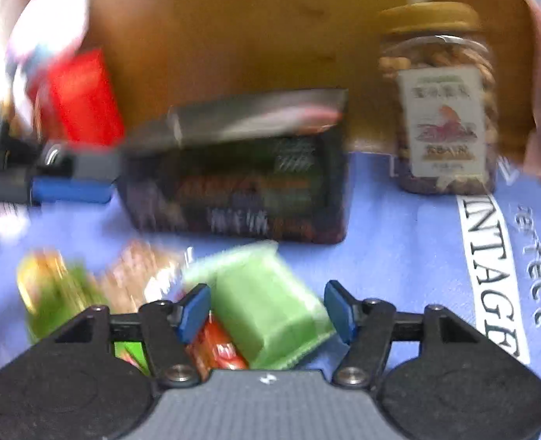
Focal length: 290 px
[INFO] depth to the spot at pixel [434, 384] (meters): 0.05
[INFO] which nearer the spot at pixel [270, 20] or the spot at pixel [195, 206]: spot at pixel [195, 206]
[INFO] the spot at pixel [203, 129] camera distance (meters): 0.20
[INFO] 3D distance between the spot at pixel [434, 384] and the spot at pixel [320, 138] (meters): 0.13
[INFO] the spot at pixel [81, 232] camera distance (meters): 0.27
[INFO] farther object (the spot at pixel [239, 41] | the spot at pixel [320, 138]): spot at pixel [239, 41]
